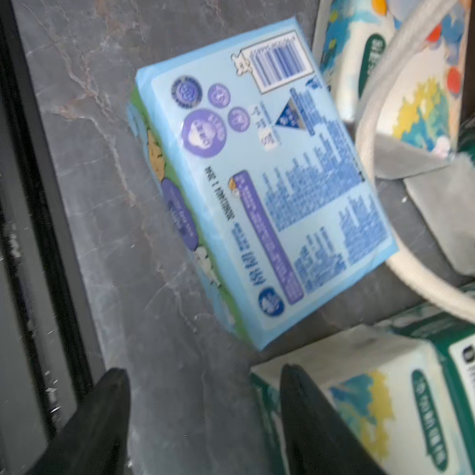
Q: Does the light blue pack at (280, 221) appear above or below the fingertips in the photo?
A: Above
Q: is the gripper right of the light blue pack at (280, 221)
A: No
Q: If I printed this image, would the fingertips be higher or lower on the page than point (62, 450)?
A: Higher
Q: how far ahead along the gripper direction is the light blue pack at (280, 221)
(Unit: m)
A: ~0.074 metres
